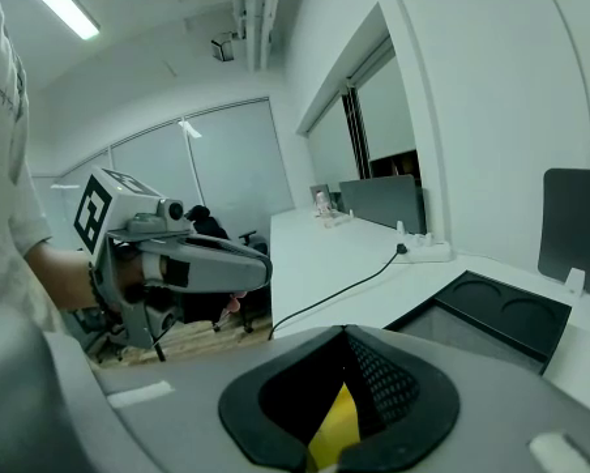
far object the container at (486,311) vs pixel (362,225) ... pixel (362,225)
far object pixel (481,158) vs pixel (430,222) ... pixel (430,222)
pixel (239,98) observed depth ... 2.39 metres
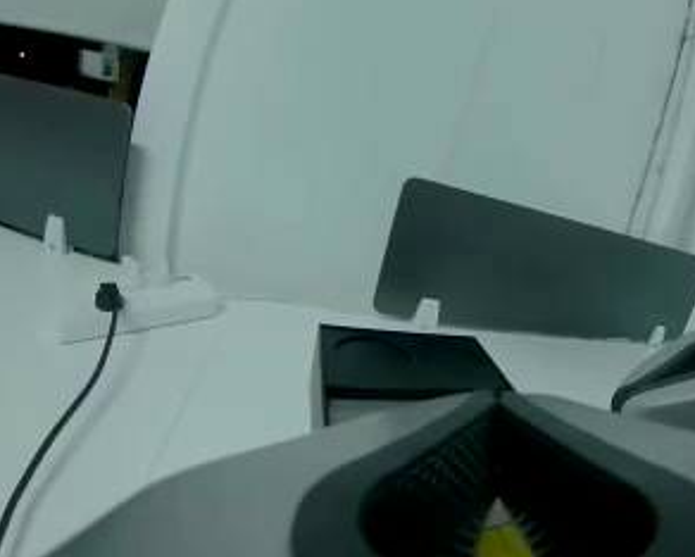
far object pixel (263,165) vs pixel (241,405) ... pixel (263,165)
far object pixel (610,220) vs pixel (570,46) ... pixel (610,220)
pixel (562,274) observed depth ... 0.59 metres
